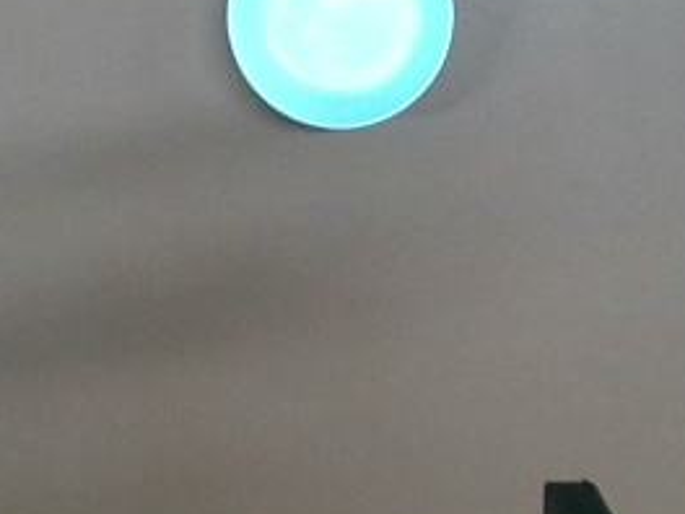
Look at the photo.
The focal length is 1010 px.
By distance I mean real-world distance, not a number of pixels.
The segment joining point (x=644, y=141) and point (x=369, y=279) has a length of 7.0 inches.
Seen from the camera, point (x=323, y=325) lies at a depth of 24.0 inches.
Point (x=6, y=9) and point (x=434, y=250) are 11.3 inches apart.
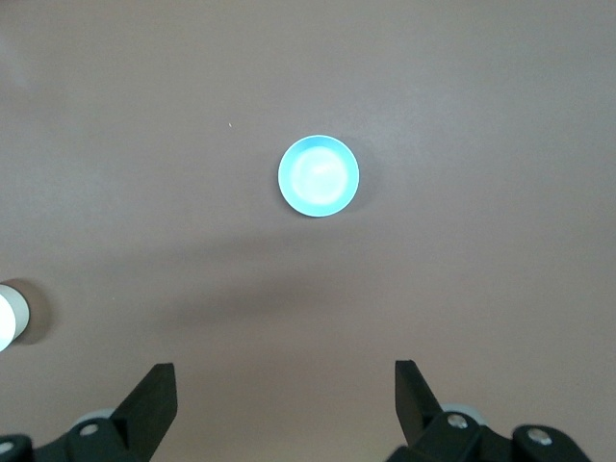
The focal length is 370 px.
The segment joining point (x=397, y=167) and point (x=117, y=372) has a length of 23.5 inches.
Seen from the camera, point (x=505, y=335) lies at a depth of 24.4 inches.
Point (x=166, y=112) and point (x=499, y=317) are 25.0 inches apart.
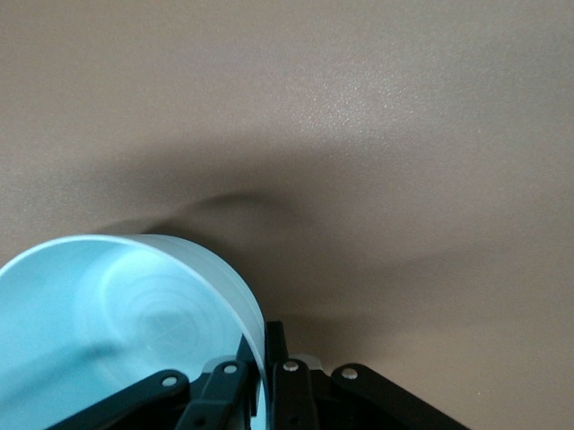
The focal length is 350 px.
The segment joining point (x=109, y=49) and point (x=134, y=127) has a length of 1.3 inches.
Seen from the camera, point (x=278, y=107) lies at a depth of 6.0 inches.
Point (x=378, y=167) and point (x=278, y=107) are 2.0 inches apart.
